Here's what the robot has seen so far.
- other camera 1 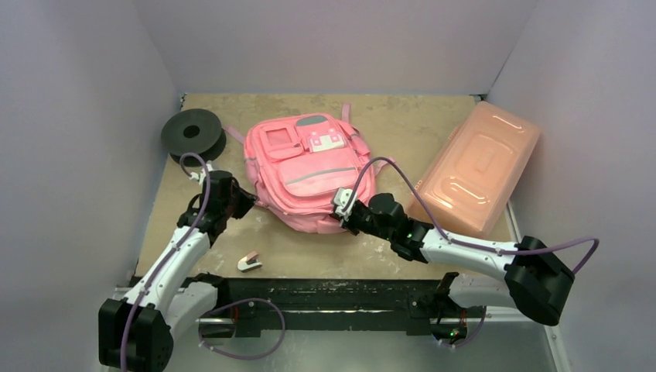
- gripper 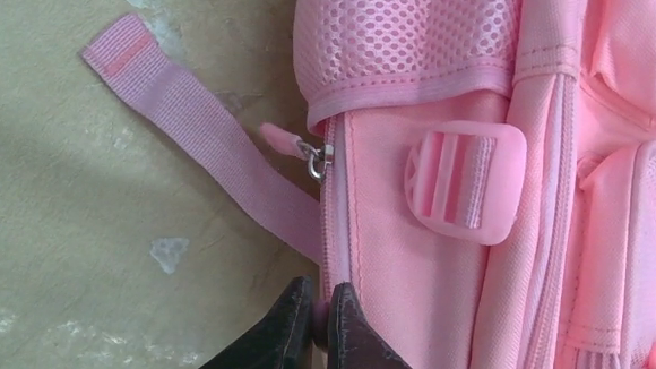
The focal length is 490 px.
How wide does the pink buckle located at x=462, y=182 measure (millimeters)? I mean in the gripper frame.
36 mm
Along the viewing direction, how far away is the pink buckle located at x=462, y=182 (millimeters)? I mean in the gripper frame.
144 mm
